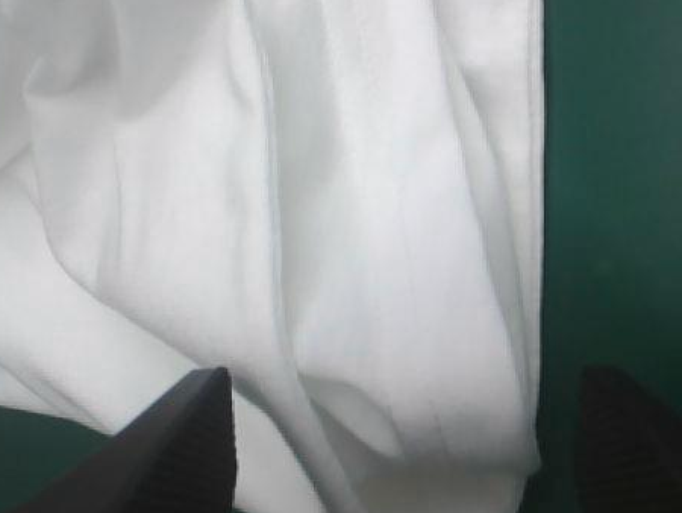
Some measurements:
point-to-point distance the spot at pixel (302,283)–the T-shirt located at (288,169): 0.023 metres
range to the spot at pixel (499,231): 0.146 metres
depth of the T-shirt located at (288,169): 0.152 metres
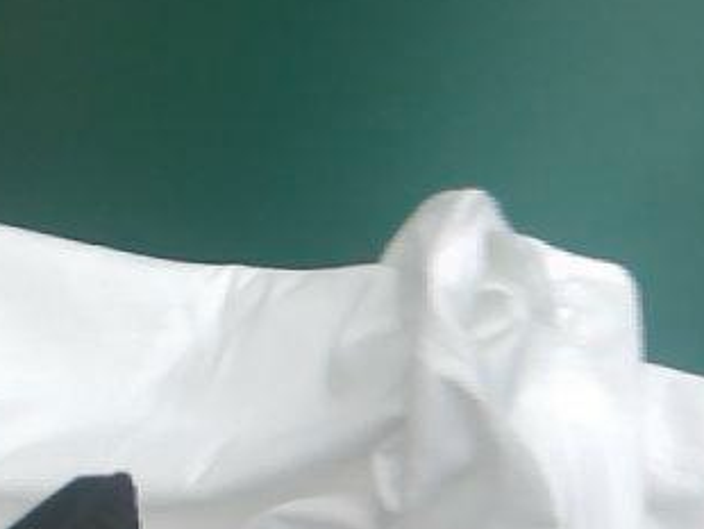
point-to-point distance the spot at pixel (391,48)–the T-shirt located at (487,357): 0.103 metres
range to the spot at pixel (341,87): 0.330 metres
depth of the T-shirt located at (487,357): 0.279 metres
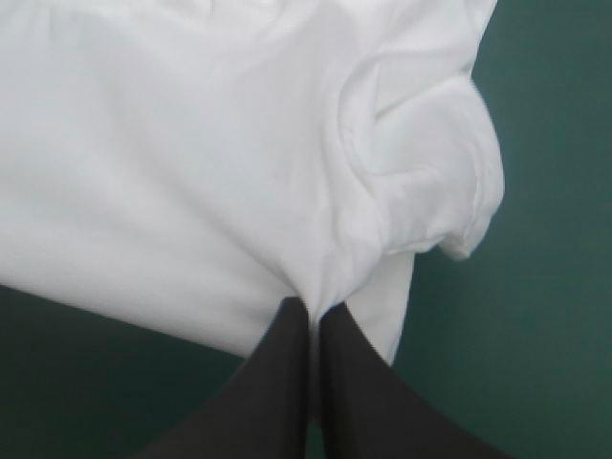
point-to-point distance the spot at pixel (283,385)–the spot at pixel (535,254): 0.234 metres
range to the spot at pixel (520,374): 0.270 metres
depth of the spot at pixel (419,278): 0.284 metres
